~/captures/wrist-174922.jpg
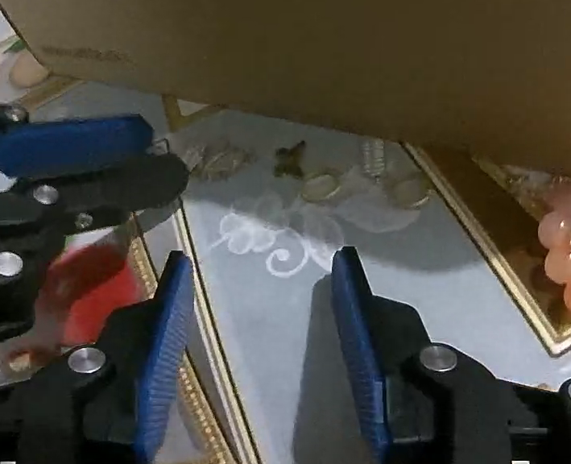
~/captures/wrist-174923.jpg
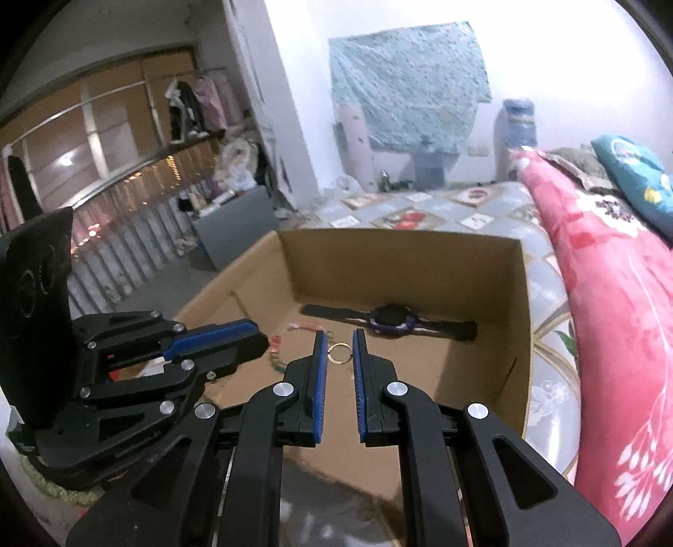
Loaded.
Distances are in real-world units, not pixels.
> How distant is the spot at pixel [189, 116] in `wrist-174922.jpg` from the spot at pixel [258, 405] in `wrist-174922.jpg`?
11.7 centimeters
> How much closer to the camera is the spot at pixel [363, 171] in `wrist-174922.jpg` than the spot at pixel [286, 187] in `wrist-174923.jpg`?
187.3 centimeters
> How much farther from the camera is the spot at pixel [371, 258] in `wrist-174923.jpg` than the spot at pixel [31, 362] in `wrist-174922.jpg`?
13.8 centimeters
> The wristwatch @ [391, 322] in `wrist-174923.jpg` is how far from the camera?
28.4 centimeters
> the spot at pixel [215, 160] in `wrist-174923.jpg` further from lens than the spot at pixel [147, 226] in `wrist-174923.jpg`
Yes
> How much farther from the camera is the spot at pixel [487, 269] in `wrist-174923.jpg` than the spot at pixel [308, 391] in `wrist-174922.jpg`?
10.1 centimeters
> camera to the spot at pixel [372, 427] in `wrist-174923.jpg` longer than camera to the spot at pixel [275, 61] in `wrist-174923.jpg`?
No
